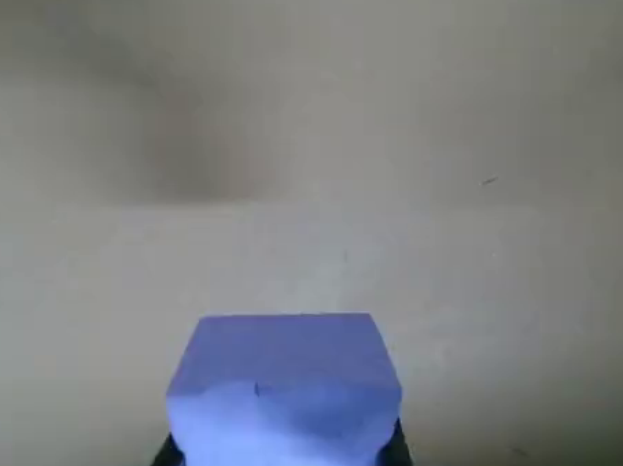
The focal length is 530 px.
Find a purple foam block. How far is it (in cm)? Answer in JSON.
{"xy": [284, 402], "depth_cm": 12.9}
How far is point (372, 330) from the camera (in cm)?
16.1
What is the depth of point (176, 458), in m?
0.127
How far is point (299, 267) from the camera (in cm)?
32.7
